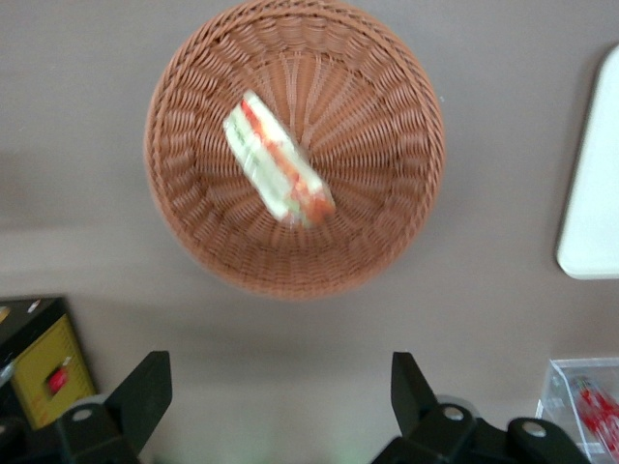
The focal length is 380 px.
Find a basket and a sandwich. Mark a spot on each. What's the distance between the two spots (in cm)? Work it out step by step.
Basket: pixel (183, 192), depth ≈ 39.9 cm
Sandwich: pixel (278, 159), depth ≈ 31.8 cm
Offset across the image ≈ 11.0 cm
Depth offset = 39.9 − 31.8 = 8.1 cm
Straight-line distance = √(offset across the image² + depth offset²) = √(11.0² + 8.1²) = 13.7 cm
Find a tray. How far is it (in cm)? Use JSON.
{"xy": [592, 192], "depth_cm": 43.1}
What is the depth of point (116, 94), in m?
0.395
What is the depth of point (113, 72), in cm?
38.7
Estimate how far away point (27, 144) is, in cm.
41.3
